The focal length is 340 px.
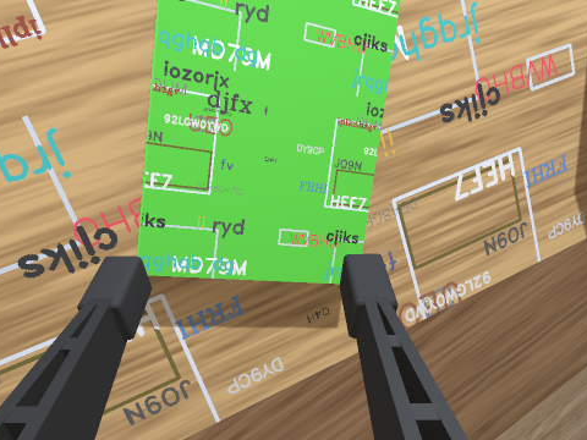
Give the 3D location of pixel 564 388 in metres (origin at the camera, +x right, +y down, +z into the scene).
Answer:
(1.021, 0.634, 1.350)

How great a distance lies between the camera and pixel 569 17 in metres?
0.241

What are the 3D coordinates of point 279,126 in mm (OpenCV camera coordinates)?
(-7, -48, 175)

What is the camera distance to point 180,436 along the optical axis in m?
0.200

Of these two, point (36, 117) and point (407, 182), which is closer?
point (36, 117)

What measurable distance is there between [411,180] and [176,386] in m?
0.189

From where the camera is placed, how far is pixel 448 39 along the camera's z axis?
8.52 inches

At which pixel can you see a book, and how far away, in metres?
(263, 136), 0.173 metres

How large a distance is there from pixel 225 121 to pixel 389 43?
0.323 feet

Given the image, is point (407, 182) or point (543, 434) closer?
point (407, 182)

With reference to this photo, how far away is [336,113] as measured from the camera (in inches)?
7.22

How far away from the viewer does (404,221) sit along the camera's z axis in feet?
0.738

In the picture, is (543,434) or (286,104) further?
(543,434)

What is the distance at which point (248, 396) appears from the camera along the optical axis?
21.0cm

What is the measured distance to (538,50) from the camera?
23.8cm

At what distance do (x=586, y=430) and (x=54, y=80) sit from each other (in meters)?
2.009

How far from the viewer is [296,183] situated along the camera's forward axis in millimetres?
182

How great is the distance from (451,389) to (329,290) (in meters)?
0.129
